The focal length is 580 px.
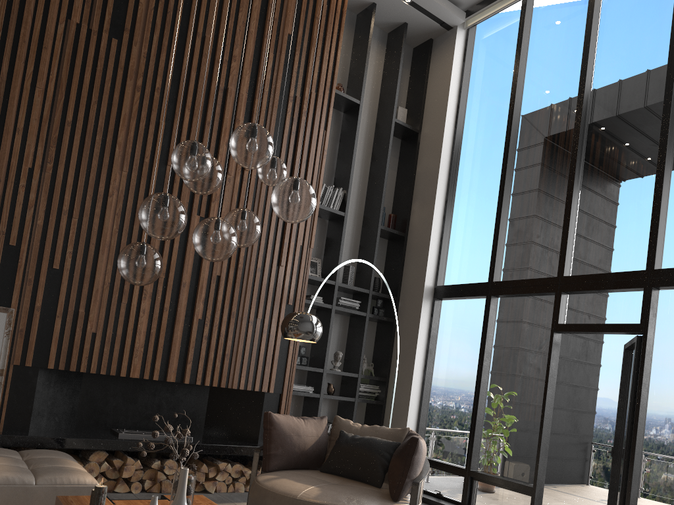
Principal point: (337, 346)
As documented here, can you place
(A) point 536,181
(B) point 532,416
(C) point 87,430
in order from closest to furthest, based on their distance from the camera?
(C) point 87,430, (B) point 532,416, (A) point 536,181

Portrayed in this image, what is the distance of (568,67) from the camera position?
236 inches

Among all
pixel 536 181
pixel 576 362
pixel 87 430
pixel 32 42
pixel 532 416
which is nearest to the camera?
pixel 32 42

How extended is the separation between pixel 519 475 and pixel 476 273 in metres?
2.31

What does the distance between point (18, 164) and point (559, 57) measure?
5382 millimetres

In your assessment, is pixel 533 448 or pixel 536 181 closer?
pixel 533 448

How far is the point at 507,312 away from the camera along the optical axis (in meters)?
6.19

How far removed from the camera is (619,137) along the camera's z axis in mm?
5418

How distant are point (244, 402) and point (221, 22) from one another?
377 cm

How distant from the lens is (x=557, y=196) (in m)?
5.88

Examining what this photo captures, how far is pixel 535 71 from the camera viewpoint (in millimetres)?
6341

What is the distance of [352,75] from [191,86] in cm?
238

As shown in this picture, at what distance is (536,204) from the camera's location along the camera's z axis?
607 cm

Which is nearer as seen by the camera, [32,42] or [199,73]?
[32,42]

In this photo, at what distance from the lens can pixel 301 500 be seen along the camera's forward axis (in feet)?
13.4

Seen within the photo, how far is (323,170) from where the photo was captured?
632 centimetres

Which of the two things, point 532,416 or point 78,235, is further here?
point 532,416

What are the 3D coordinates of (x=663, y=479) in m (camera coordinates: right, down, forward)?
(2.64, 1.08, 4.67)

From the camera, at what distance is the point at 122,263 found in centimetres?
307

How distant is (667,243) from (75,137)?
511cm

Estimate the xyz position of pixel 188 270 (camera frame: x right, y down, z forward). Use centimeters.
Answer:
(-142, -72, 549)

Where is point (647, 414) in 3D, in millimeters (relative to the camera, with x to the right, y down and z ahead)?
(2611, 576, 4847)

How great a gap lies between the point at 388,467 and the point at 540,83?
4.53 metres
